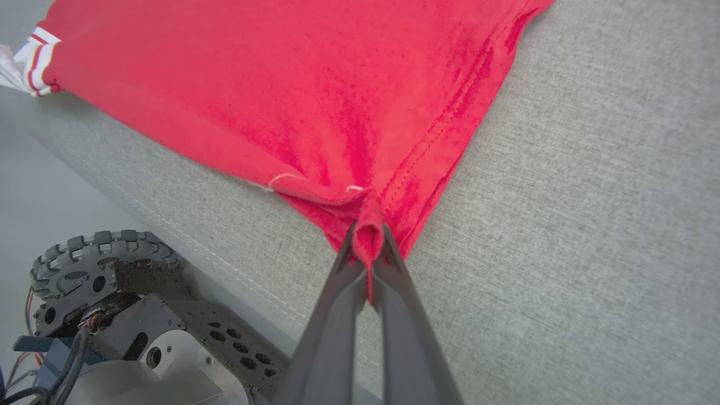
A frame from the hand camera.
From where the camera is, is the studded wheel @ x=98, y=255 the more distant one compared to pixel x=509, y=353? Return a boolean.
True

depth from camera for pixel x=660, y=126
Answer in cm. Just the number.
11.6

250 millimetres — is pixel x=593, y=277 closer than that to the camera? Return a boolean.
True

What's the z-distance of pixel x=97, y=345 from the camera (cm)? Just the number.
42.0

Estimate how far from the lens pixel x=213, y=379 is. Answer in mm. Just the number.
390

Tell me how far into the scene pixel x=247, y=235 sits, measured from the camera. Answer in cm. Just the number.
16.8

